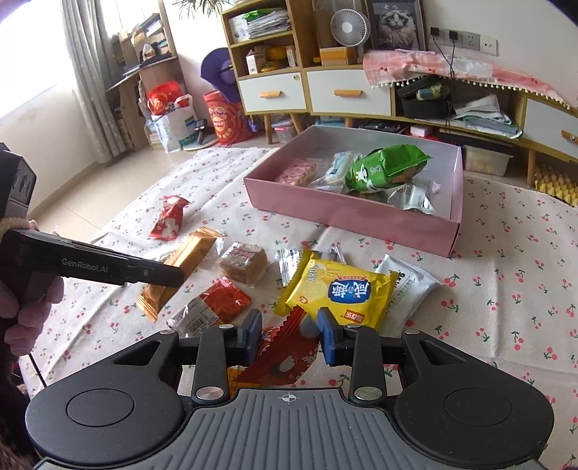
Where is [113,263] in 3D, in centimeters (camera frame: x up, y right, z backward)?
(-0.8, -11.0, -14.3)

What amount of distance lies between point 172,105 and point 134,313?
1.711 meters

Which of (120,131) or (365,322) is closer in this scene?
(365,322)

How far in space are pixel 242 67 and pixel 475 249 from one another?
4.390 feet

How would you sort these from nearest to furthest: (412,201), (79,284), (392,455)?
1. (392,455)
2. (412,201)
3. (79,284)

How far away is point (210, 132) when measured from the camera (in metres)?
1.625

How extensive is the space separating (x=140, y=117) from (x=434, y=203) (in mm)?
2458

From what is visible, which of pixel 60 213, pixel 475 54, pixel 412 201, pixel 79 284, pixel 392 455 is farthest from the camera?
pixel 60 213

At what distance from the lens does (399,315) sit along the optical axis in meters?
0.191

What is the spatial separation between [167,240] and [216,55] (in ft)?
4.349

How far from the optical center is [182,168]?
0.514 metres

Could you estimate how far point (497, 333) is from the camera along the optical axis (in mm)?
166

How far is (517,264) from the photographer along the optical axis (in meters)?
0.208

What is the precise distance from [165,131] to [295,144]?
1608 mm

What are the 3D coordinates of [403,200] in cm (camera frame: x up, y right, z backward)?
(4.5, 10.5, -23.2)

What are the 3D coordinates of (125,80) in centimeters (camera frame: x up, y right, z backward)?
(137.5, -134.3, -157.6)

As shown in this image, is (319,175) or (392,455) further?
(319,175)

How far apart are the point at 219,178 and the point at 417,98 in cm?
81.2

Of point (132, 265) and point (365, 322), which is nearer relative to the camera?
point (132, 265)

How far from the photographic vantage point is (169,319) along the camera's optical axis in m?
0.227

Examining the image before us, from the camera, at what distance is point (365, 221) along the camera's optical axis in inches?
10.44

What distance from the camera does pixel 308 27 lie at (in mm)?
886

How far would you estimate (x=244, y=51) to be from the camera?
106.2 cm
